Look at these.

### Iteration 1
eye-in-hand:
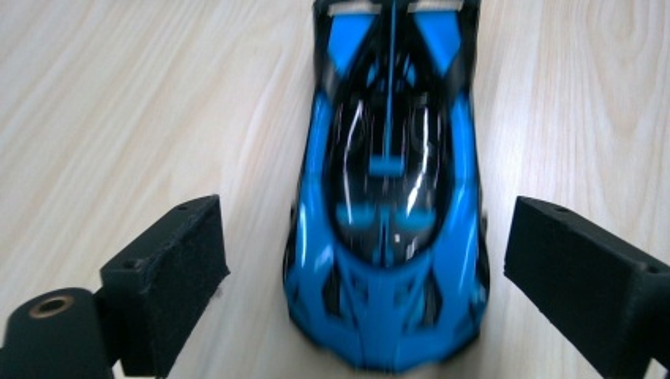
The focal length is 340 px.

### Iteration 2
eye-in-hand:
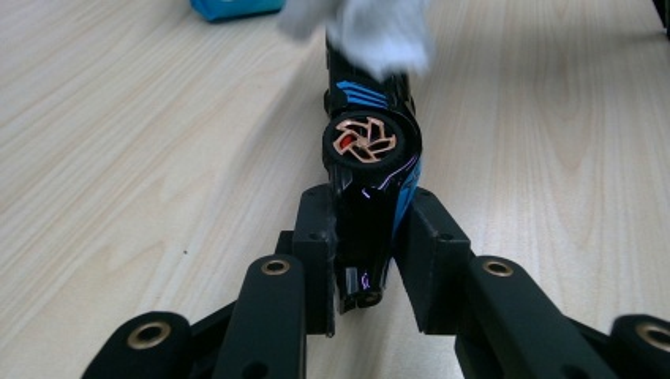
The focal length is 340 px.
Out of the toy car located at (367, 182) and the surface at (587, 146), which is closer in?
It looks like the toy car located at (367, 182) is nearer.

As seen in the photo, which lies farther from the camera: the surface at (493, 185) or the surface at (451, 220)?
The surface at (493, 185) is deeper.

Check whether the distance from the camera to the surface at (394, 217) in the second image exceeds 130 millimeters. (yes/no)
no

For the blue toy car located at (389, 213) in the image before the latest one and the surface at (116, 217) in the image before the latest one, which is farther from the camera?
Probably the surface at (116, 217) in the image before the latest one.

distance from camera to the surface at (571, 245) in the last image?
Maybe 141 millimeters.

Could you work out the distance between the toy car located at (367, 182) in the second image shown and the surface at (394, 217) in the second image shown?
Close to 14 millimeters.

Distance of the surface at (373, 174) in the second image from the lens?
The depth is 74 millimeters.

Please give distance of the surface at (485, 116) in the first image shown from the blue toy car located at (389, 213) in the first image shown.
I'd say 84 millimeters.

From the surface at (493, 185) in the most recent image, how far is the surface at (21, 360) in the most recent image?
They're about 199 millimeters apart.

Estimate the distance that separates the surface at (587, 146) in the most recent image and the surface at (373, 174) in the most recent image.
~157 millimeters

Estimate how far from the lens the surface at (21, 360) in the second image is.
Somewhere near 121 millimeters.

